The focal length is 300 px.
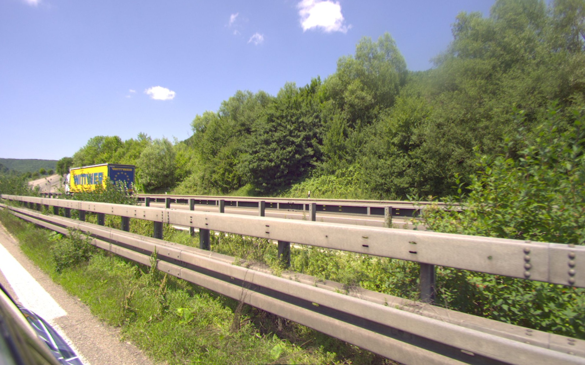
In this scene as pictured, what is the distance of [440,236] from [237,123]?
41.1 meters

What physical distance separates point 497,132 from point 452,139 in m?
2.54

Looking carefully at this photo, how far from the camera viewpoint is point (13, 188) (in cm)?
1724

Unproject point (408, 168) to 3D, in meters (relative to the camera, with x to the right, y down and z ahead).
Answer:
(9.07, -0.93, 22.88)

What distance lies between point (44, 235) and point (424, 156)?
802 inches

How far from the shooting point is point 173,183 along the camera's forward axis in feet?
164

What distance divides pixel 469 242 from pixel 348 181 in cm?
1912

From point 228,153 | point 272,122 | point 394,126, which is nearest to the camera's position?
point 394,126

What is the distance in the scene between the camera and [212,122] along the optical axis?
47.1m

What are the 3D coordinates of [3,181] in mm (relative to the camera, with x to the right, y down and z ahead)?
(-15769, 14, 16841)

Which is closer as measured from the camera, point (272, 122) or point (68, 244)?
point (68, 244)

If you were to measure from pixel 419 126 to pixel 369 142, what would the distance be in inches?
201

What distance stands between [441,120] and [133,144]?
2713 inches

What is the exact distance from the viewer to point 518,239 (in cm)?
873

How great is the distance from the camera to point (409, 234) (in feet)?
32.3

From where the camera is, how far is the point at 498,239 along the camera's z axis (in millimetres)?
8819

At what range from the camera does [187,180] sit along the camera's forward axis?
46.0 meters

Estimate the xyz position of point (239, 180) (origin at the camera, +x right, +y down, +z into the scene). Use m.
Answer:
(-6.23, -0.08, 39.00)

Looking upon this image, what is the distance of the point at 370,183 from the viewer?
2508 cm

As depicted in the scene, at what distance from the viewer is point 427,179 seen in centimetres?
2175

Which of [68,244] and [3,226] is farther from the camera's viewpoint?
[3,226]

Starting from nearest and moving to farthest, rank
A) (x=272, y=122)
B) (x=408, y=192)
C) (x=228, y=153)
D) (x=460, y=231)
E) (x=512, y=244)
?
1. (x=460, y=231)
2. (x=512, y=244)
3. (x=408, y=192)
4. (x=272, y=122)
5. (x=228, y=153)

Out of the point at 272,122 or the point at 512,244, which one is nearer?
the point at 512,244
